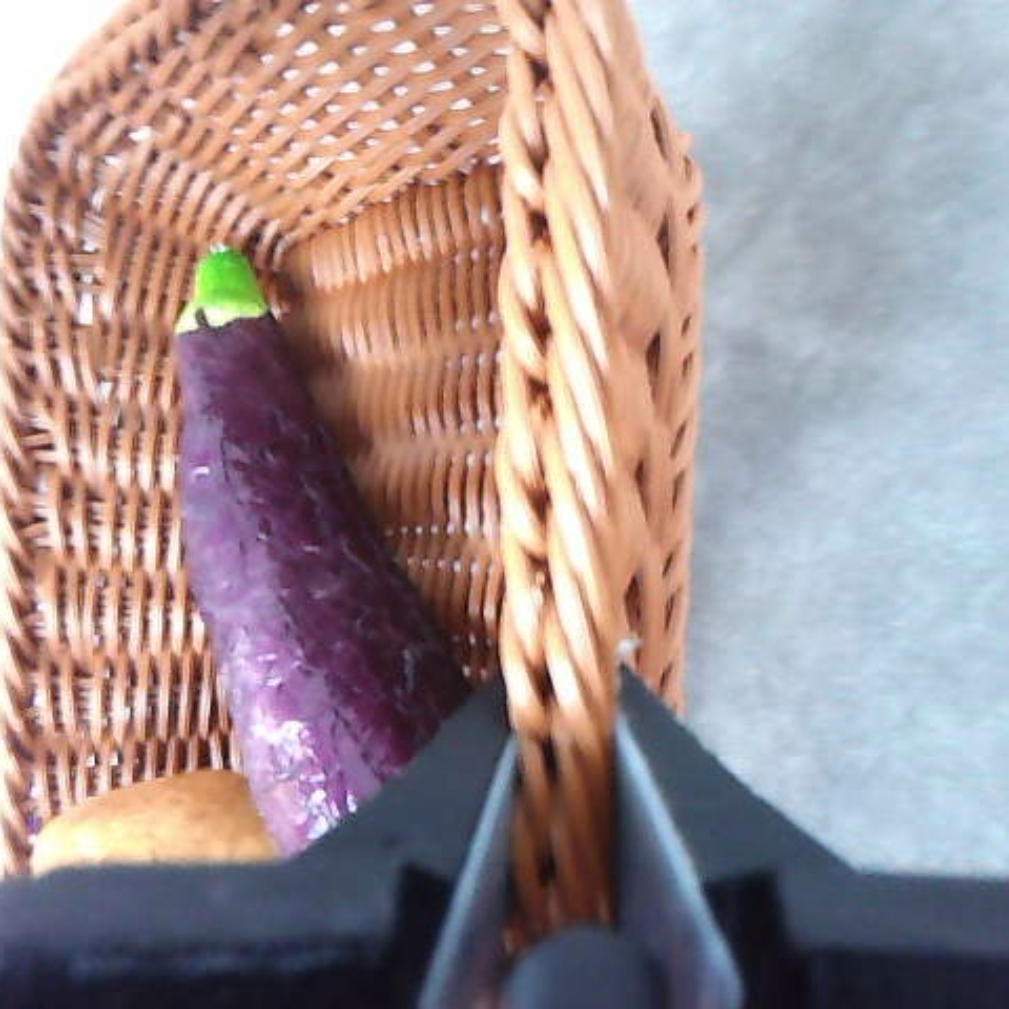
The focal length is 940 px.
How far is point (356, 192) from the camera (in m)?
0.248
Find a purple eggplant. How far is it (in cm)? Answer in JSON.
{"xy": [297, 591], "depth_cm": 19.5}
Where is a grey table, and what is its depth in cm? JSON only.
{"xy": [938, 421], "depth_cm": 24.8}
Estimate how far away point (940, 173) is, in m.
0.257
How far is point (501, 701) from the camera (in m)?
0.116
